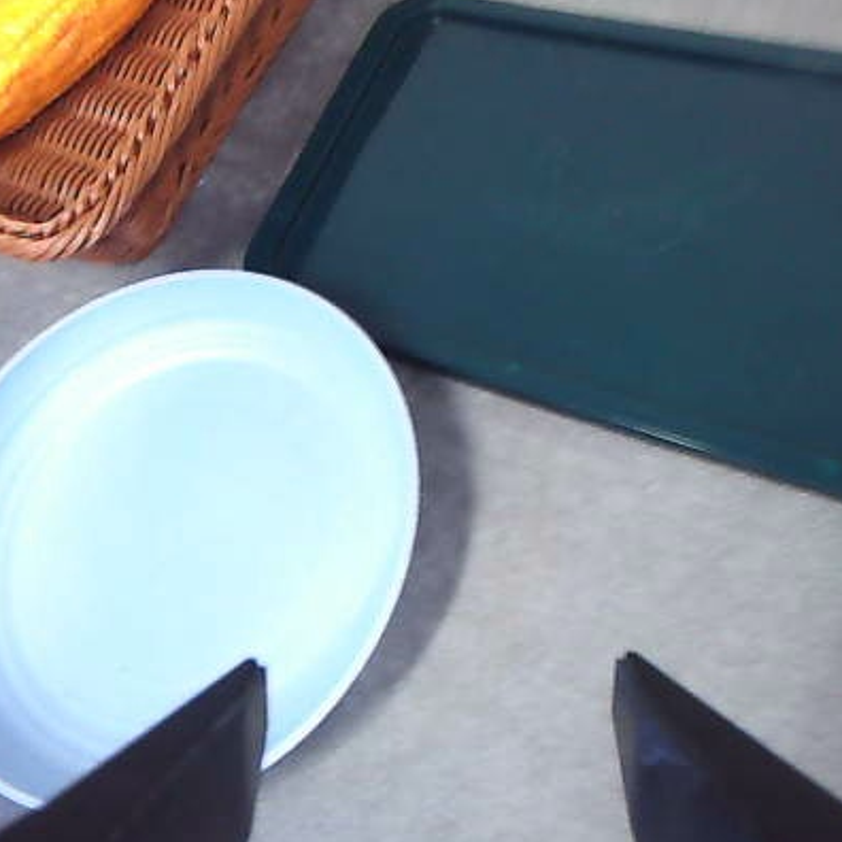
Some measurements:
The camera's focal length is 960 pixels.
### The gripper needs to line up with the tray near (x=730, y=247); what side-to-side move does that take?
Right: 4.0 inches

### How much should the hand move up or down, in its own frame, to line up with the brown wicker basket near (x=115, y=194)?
Up: 1.3 inches

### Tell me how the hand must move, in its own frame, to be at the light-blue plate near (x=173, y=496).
Left: 4.0 inches, down: 2.9 inches, forward: 9.1 inches

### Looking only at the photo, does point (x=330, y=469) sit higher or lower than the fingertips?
Higher

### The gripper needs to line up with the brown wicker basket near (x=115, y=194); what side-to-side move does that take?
Left: 4.7 inches

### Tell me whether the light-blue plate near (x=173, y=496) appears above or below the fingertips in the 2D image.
Above

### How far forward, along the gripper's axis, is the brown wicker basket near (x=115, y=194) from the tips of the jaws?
10.4 inches

